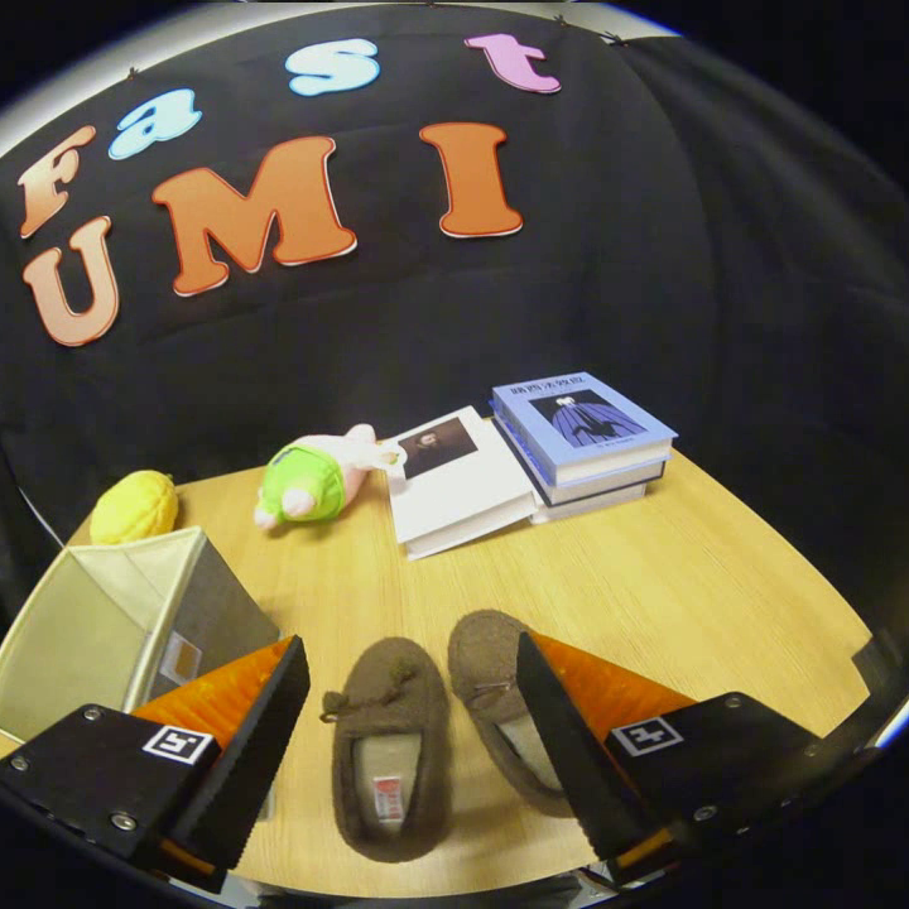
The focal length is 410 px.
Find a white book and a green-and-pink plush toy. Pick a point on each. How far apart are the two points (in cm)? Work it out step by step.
White book: at (463, 494), depth ≈ 45.9 cm
Green-and-pink plush toy: at (317, 469), depth ≈ 48.5 cm
Offset across the image ≈ 17.4 cm
Depth offset = 48.5 − 45.9 = 2.6 cm
Distance = √(offset across the image² + depth offset²) = √(17.4² + 2.6²) = 17.6 cm
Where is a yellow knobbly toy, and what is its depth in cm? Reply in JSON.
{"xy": [138, 506], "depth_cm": 55.3}
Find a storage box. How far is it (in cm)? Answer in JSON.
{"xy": [138, 616], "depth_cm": 33.6}
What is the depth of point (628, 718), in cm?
7.6
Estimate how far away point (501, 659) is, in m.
0.260
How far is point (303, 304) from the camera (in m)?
0.693
